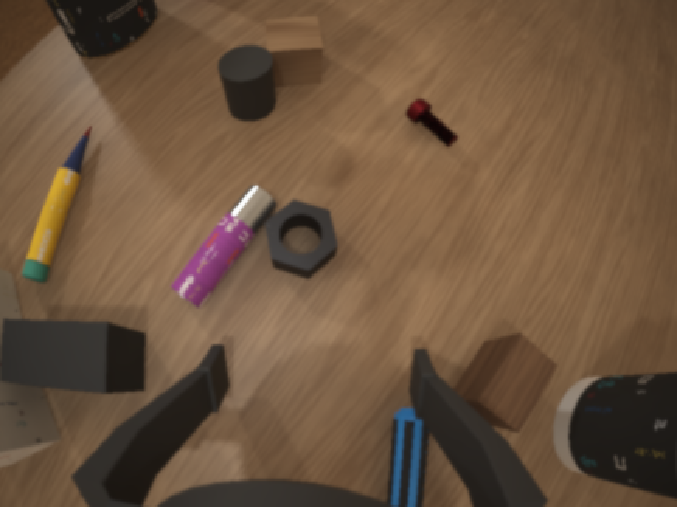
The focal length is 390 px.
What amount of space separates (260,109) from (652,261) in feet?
0.939

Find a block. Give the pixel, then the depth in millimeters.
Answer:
[506, 380], 148 millimeters

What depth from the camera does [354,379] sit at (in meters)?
0.181

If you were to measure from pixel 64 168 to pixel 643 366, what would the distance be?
1.265 feet

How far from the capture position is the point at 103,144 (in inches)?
8.31

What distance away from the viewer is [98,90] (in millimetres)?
225

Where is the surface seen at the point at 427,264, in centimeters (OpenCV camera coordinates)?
(4.7, 0.5, 20.1)

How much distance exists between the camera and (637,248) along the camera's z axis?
0.719 feet

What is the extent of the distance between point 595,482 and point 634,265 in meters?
0.147

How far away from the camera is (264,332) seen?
184mm

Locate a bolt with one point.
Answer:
[430,121]

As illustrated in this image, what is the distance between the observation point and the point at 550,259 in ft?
0.686

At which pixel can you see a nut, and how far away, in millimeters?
(308, 220), 193 millimeters

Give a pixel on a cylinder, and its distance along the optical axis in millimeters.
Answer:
(249, 82), 188 millimeters

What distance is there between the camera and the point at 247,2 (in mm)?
258

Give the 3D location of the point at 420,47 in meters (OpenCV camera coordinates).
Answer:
(0.058, -0.152, 0.253)

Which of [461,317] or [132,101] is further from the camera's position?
[132,101]

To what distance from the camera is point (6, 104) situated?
22.0cm

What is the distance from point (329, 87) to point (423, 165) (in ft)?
0.256

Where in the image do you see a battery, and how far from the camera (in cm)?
(224, 245), 17.8 cm

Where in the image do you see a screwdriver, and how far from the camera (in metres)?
(407, 462), 0.154 metres

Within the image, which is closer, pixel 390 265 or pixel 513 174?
pixel 390 265
